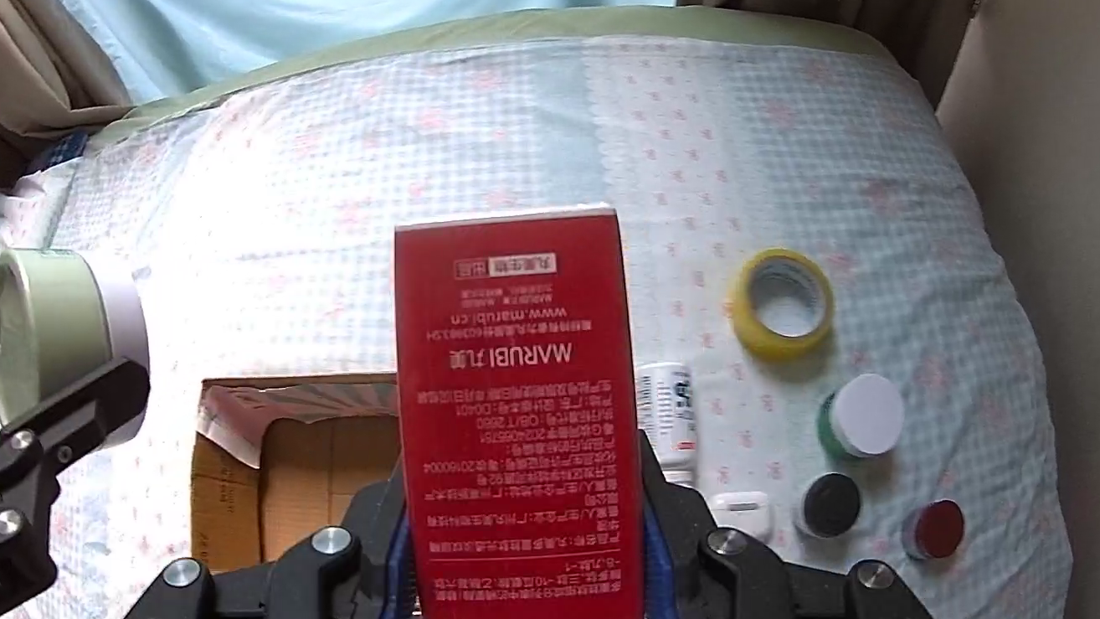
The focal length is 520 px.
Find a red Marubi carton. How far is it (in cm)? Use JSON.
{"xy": [516, 381], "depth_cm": 8.4}
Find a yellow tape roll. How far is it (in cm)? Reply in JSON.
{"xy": [781, 297], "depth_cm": 45.7}
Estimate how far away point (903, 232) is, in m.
0.46
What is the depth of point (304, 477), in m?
0.44
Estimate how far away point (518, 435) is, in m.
0.08
